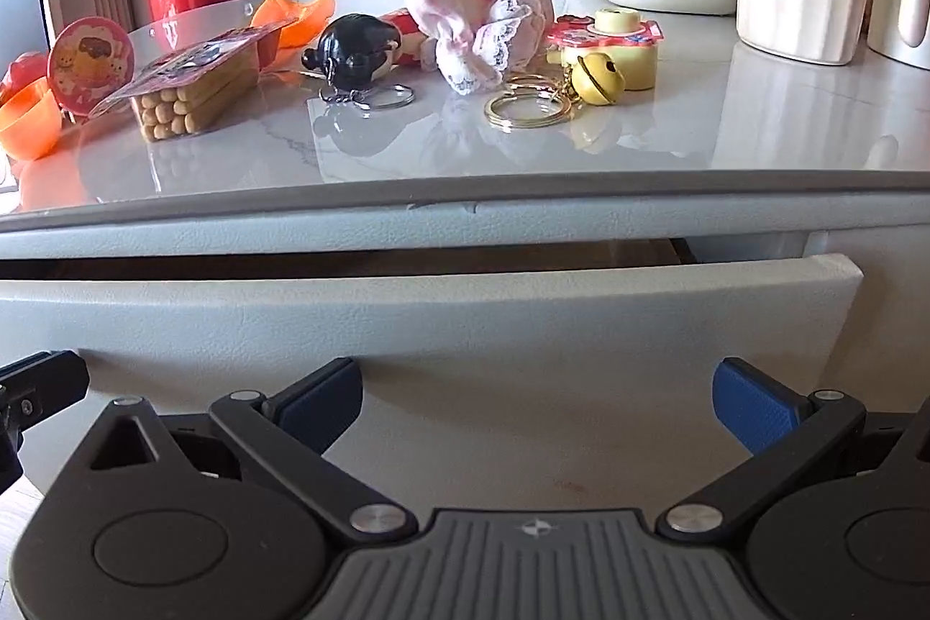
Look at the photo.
Question: Which side of the black round keychain toy at (x=357, y=51), left or right as the camera sees it, would you poke so that it slides closer to the gold bell?
Answer: left

Question: If you stood behind the camera looking the way it points, which hand would be on the side of the small yellow toy at (x=620, y=44): right or left?
Answer: right

Question: Shifting the gold bell which way, right or left in the camera view, would widen the horizontal gap between it and the black round keychain toy at (x=357, y=51)?
Answer: right

Question: Sharing only one half of the picture, left or right, which half would mostly show the small yellow toy at (x=620, y=44)?
Answer: right

